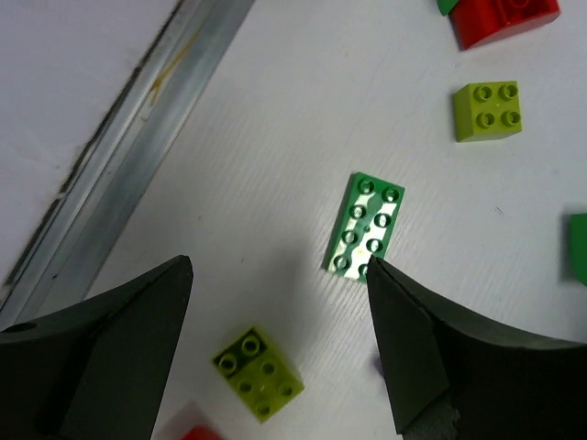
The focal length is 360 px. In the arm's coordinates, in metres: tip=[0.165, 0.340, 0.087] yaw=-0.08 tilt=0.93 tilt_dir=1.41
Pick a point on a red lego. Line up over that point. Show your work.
Red lego: pixel (481, 22)
Where the gripper would land: (270, 257)
Offset right in the picture ≈ 0.125 m
Offset up in the picture ≈ 0.144 m
Picture right, in the arm's axes = (cos(yaw), sin(yaw)) = (cos(-0.08), sin(-0.08)) = (0.997, -0.080)
Picture up, in the arm's axes = (-sin(yaw), cos(yaw)) = (0.080, 0.997)
Move = offset right · picture right + offset up · picture up = 0.125 · (0.997, -0.080) + 0.144 · (0.080, 0.997) = (0.136, 0.134) m
New position = tip + move = (0.165, 0.340) + (0.136, 0.134) = (0.301, 0.474) m
Length of the move = √(0.136² + 0.134²) = 0.191 m
Lined up already (within 0.02 m)? 0.191 ≥ 0.02, so no
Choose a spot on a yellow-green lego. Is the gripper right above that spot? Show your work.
Yellow-green lego: pixel (488, 115)
Where the gripper would land: (270, 257)
Offset right in the picture ≈ 0.127 m
Offset up in the picture ≈ 0.086 m
Picture right, in the arm's axes = (cos(yaw), sin(yaw)) = (cos(-0.08), sin(-0.08)) = (0.997, -0.080)
Picture up, in the arm's axes = (-sin(yaw), cos(yaw)) = (0.080, 0.997)
Move = offset right · picture right + offset up · picture up = 0.127 · (0.997, -0.080) + 0.086 · (0.080, 0.997) = (0.133, 0.076) m
New position = tip + move = (0.165, 0.340) + (0.133, 0.076) = (0.298, 0.416) m
Length of the move = √(0.133² + 0.076²) = 0.153 m
Lined up (within 0.02 m)? 0.153 ≥ 0.02, so no
